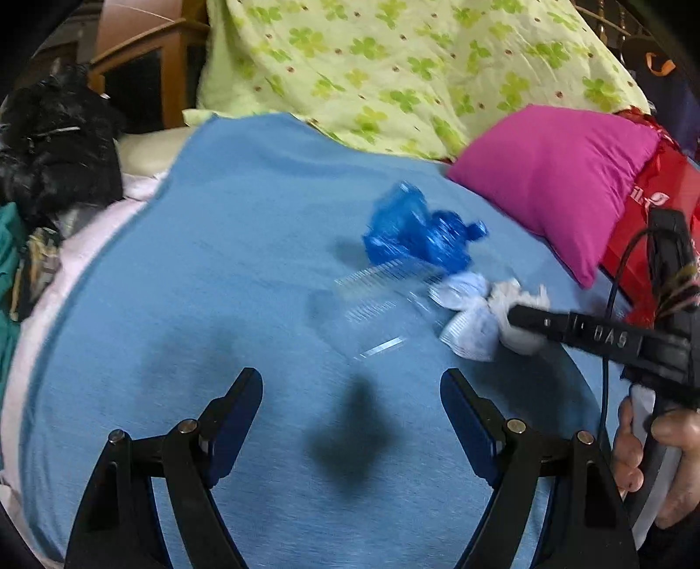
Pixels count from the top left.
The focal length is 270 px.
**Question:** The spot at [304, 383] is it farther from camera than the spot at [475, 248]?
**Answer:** No.

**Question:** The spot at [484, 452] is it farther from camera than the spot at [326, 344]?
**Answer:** No.

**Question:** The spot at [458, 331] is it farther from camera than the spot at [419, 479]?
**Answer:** Yes.

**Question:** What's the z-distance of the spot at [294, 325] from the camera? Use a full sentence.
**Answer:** From where the picture was taken, the spot at [294, 325] is about 8.3 in away.

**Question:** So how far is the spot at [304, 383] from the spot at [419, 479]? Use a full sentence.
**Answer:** distance from the spot at [304, 383] to the spot at [419, 479] is roughly 4.0 in

